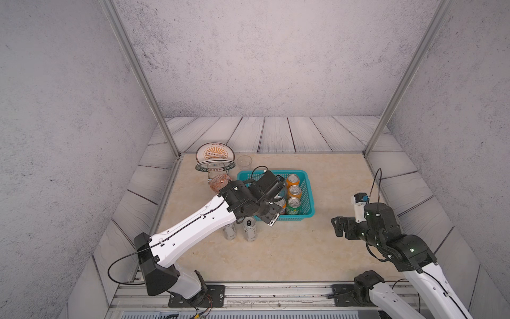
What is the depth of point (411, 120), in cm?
90.4
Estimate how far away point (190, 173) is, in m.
1.138
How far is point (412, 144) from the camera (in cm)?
90.6
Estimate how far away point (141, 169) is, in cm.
91.0
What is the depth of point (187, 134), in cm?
116.6
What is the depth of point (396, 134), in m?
1.008
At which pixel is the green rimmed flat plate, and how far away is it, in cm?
(214, 165), 99.7 cm
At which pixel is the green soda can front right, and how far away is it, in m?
(294, 205), 0.875 m
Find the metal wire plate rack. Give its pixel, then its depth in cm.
(224, 170), 107.3 cm
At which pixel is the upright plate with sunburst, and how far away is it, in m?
(211, 150), 1.031 m
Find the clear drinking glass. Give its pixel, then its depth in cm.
(244, 162), 113.5 cm
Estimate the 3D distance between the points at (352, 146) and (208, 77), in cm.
91.3
